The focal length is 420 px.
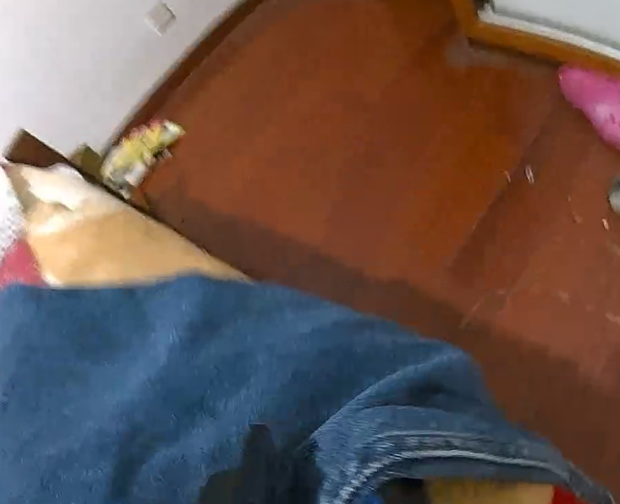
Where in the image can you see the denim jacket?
(129,391)

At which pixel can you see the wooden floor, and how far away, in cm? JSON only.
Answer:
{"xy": [355, 158], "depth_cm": 88.3}

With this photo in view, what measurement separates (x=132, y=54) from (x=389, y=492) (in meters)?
1.598

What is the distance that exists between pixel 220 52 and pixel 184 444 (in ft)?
5.214

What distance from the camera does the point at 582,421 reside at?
465 millimetres

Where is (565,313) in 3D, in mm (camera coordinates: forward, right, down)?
(545, 380, 75)

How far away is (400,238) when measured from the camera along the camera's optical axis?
0.746m

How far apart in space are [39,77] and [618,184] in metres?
1.554

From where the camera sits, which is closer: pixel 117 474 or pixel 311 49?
pixel 117 474

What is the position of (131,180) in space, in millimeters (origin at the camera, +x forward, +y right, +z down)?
(1274, -567, -249)

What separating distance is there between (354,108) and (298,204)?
0.276m

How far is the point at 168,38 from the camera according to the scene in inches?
54.32

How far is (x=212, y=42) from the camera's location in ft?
4.842

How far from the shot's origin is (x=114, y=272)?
0.206 meters

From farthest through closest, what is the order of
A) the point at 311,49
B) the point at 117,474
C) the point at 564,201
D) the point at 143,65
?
1. the point at 143,65
2. the point at 311,49
3. the point at 564,201
4. the point at 117,474

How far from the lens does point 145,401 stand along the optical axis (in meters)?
0.123

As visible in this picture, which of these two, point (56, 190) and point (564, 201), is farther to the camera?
point (564, 201)

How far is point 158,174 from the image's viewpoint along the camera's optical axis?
123.4 centimetres

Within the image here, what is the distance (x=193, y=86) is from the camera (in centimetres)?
140.5
